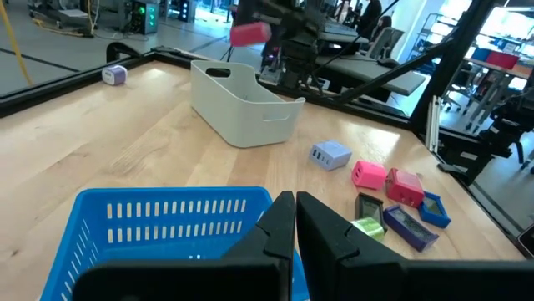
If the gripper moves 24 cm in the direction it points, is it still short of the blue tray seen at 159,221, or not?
No
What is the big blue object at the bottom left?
Basket
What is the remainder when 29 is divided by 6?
The remainder is 5.
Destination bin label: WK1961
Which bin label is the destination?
WK1961
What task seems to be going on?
A robot seems to be sorting small objects on a table into containers.
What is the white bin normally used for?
Storing small items
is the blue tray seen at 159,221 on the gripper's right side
No
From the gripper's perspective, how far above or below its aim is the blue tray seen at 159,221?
Down 8.3 cm
